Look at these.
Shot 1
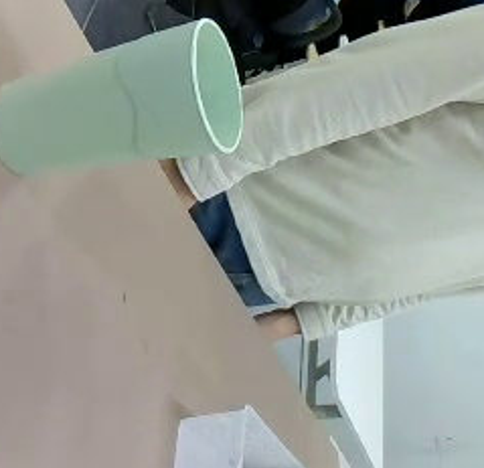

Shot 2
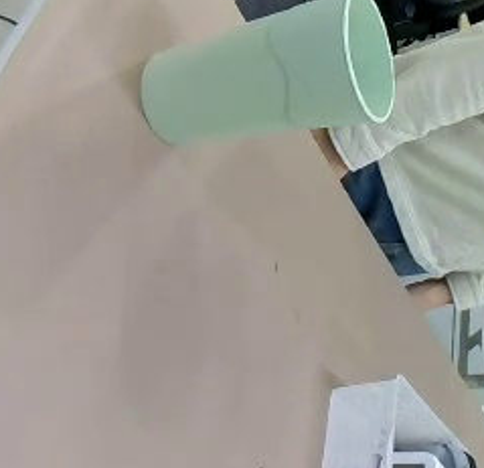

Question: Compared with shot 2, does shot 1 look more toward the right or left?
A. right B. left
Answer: A. right

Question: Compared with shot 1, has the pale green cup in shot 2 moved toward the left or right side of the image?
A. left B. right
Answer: B. right

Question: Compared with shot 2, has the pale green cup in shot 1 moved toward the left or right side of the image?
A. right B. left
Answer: B. left

